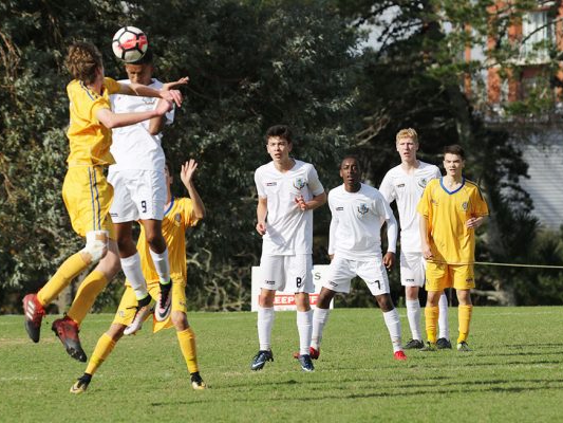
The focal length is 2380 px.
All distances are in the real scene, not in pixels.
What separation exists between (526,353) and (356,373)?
3944mm

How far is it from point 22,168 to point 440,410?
41.4m

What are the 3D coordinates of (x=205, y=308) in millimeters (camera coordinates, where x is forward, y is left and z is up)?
(66863, 2137, -2716)

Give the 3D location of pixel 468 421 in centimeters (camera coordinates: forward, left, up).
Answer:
(1449, -114, -128)

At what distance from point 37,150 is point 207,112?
6779 mm

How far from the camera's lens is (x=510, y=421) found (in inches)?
568

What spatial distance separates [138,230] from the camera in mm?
57512

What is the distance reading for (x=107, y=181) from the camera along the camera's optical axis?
1724cm

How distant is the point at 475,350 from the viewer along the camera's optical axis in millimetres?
24497

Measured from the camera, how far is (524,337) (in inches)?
1101

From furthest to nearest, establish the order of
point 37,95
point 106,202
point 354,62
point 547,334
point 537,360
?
1. point 354,62
2. point 37,95
3. point 547,334
4. point 537,360
5. point 106,202

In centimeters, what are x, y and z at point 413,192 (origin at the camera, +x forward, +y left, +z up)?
(2593, -144, 20)

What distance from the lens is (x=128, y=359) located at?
24.0m

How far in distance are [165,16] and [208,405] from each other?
43.9 meters

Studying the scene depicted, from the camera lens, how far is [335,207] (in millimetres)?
23550

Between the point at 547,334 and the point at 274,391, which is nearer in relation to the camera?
the point at 274,391

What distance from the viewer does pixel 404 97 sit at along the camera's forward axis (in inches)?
3037

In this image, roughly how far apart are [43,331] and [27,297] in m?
17.4

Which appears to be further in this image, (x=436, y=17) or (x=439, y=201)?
(x=436, y=17)

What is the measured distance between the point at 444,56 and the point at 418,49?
4.68 meters

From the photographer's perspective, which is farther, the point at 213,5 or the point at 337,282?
the point at 213,5

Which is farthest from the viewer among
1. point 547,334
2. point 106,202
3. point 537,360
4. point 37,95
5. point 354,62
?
point 354,62

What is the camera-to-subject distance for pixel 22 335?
32.0 metres
